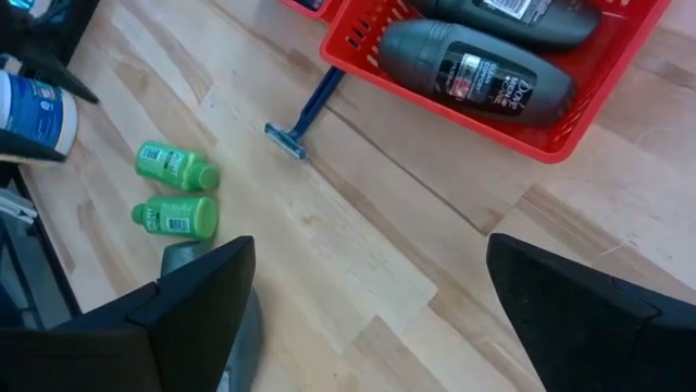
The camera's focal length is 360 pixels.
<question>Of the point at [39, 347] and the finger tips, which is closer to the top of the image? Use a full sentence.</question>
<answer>The finger tips are closer to the top edge than the point at [39, 347].</answer>
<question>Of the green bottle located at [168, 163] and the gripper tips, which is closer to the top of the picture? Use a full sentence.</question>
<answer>The green bottle located at [168, 163] is nearer the top of the picture than the gripper tips.</answer>
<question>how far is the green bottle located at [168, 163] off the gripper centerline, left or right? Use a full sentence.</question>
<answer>The lateral shift required before the jaws line up with the green bottle located at [168, 163] is 17.4 centimeters to the left.</answer>
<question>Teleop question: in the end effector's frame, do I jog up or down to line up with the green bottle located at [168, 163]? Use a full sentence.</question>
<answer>To aim directly at the green bottle located at [168, 163], the end effector must shift, in its own frame, down.</answer>
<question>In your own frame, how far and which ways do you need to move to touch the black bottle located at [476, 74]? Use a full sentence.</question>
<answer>The fingertips will meet the black bottle located at [476, 74] after a gripper-frame move of 6.1 centimeters to the right, 5.0 centimeters up and 10.8 centimeters forward.</answer>
